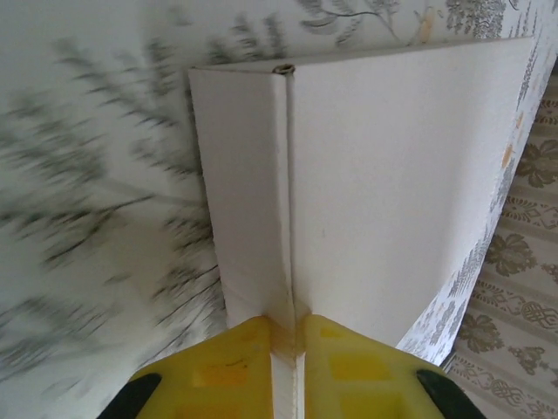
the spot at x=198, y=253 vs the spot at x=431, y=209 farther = the spot at x=431, y=209
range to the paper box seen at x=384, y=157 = 102 millimeters
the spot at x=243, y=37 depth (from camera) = 85 millimeters
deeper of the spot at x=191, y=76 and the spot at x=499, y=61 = the spot at x=499, y=61
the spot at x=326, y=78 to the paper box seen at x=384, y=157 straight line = 39 millimeters
